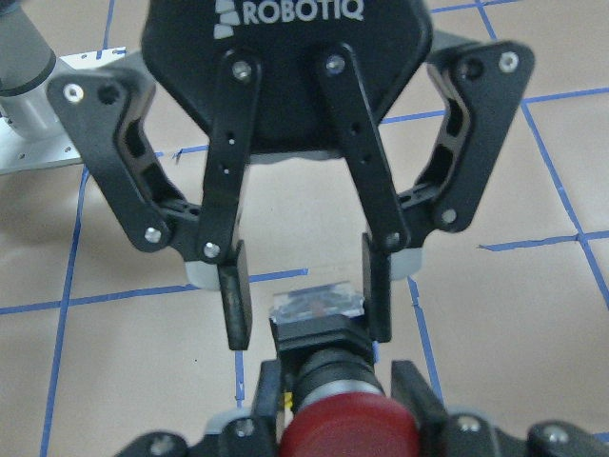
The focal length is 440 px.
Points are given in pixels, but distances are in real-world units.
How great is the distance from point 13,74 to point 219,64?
0.69 m

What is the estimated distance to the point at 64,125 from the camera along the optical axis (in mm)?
131

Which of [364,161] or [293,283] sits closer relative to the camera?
[364,161]

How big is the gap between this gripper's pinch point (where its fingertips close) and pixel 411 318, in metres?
0.44

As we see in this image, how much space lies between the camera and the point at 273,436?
0.11 m

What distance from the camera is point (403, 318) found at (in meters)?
0.57

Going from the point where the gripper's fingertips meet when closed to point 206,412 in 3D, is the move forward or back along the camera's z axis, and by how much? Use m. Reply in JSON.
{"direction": "forward", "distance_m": 0.385}

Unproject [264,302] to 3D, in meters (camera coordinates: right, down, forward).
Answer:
(-0.058, 0.100, 0.602)

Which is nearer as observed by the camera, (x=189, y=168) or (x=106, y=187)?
(x=106, y=187)

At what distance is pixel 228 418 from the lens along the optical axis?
0.382ft

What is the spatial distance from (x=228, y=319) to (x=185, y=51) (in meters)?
0.09

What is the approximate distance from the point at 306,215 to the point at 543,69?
475mm

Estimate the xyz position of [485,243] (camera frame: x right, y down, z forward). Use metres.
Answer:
(0.247, 0.020, 0.610)

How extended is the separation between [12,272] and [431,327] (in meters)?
0.61

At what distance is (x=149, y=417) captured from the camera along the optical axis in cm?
54.8

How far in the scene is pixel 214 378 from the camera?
0.56 meters

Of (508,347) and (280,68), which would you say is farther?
(508,347)

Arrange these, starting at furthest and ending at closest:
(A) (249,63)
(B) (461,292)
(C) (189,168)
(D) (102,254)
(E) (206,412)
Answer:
(C) (189,168) > (D) (102,254) > (B) (461,292) > (E) (206,412) > (A) (249,63)

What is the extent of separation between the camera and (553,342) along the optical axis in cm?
54.4

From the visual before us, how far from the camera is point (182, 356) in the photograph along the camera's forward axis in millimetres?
579

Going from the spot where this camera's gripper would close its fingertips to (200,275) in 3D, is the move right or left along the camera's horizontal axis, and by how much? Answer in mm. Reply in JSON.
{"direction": "left", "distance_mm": 50}

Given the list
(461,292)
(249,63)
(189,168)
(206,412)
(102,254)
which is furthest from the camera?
(189,168)

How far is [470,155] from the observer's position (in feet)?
0.46

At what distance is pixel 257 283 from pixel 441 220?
1.596 ft

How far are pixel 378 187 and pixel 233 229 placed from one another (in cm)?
5.0

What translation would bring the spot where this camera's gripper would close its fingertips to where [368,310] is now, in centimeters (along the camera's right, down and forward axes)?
(1.2, -2.7, 0.5)

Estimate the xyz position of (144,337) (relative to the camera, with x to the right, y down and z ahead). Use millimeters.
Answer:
(-218, 146, 595)
